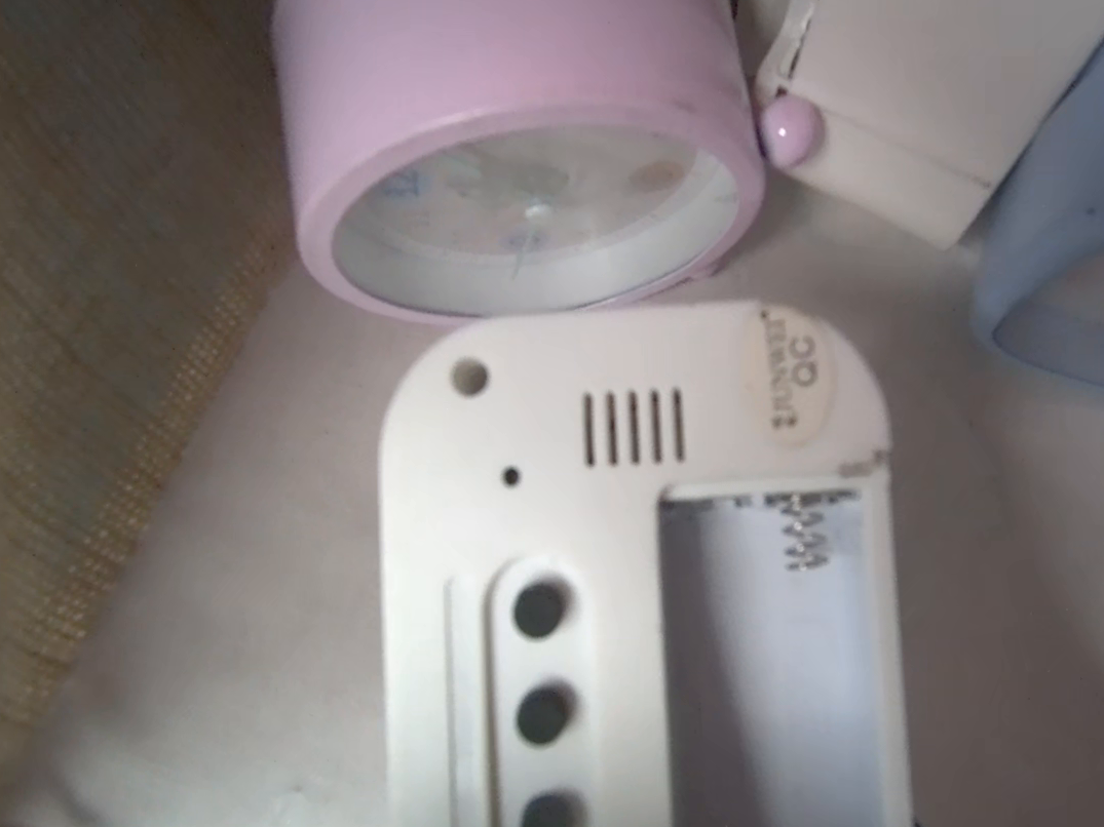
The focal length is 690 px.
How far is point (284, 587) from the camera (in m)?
0.13
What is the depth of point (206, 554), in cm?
13.4
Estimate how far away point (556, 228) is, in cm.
13.8
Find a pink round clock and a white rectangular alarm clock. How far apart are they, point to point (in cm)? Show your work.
Pink round clock: pixel (417, 23), depth: about 9.6 cm
White rectangular alarm clock: pixel (609, 779), depth: about 6.3 cm
Difference in the image plane: about 8.9 cm
Depth difference = 9.6 - 6.3 = 3.3 cm
Total distance = sqrt(difference in the image plane^2 + depth difference^2) = sqrt(8.9^2 + 3.3^2) = 9.5 cm
